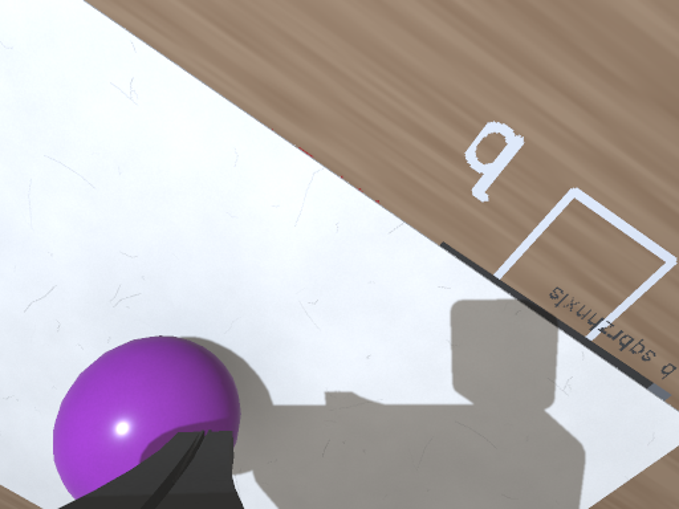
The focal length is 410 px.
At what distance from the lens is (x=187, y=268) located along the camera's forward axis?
176 mm

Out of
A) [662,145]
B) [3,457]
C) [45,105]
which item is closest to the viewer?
[662,145]

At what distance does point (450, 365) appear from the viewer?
175 millimetres

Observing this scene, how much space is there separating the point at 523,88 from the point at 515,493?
0.179m

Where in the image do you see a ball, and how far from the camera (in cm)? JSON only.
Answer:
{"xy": [139, 408], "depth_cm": 13.6}

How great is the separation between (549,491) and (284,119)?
20.2 centimetres

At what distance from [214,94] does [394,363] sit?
130mm

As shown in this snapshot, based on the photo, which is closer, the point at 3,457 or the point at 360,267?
the point at 360,267

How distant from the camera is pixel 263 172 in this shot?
0.157 meters

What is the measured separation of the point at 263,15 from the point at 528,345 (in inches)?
6.25

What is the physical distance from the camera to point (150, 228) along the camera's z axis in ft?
0.565

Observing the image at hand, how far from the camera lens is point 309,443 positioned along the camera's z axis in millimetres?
201

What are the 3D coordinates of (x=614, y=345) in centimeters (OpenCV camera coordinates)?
(11.0, 3.6, 16.4)

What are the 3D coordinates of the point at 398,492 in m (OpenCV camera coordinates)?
(0.029, 0.118, 0.204)

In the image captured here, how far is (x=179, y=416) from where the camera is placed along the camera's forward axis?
0.140 meters

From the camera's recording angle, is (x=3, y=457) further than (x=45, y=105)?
Yes

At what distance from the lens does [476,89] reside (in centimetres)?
13.9

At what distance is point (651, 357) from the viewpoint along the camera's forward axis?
16.4cm
